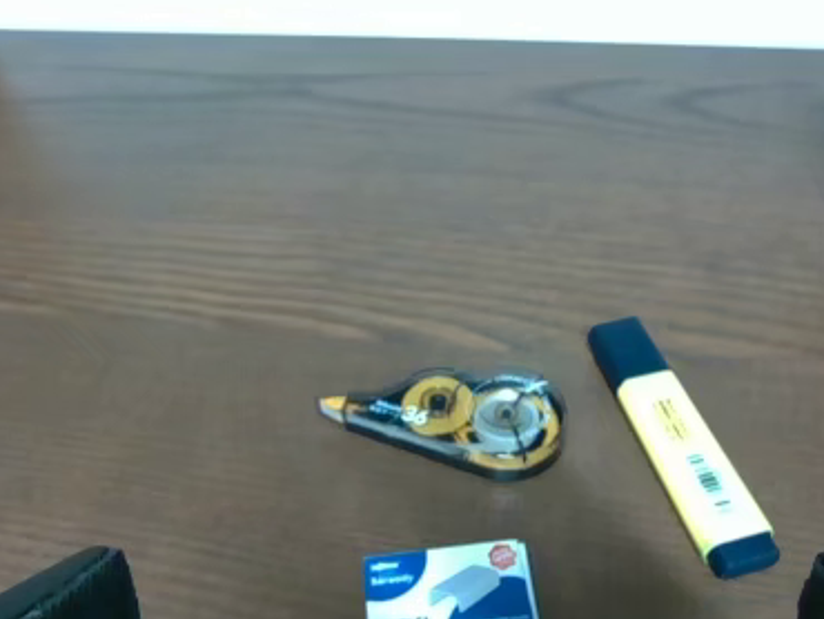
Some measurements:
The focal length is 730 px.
i need the depth for the yellow highlighter
Use millimeters. Its depth is about 246 mm.
Looking at the yellow highlighter, how wide is it, in millimeters? I'd estimate 24 mm.
